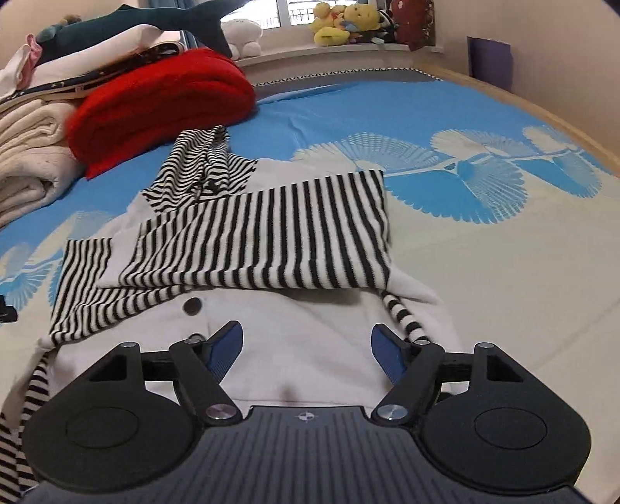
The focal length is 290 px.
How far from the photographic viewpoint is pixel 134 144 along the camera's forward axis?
69.5 centimetres

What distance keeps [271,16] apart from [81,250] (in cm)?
206.7

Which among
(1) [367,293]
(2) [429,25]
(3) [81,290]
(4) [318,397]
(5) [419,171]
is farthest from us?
(2) [429,25]

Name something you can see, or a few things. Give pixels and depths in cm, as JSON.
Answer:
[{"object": "striped garment", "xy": [271, 236], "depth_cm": 33.7}, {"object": "bedsheet", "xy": [484, 271], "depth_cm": 27.6}]

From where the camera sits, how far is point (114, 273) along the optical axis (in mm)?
343

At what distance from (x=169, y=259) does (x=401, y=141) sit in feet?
1.521

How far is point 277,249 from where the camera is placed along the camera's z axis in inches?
12.64

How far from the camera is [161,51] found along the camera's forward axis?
2.050 ft

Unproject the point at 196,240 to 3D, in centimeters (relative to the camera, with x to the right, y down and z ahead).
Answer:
(-14.6, -2.7, 35.7)

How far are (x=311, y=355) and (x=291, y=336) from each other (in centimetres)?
2.6

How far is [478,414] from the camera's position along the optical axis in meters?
0.050

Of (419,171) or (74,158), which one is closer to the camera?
(419,171)

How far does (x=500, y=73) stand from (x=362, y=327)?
1.395 meters

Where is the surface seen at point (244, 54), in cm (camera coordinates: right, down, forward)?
(-28.6, -92.1, 103.5)

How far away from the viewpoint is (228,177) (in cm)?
46.6

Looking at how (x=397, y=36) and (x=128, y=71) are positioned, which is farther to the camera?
(x=397, y=36)

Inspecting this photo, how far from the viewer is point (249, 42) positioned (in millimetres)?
1026

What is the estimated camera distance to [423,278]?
283 mm
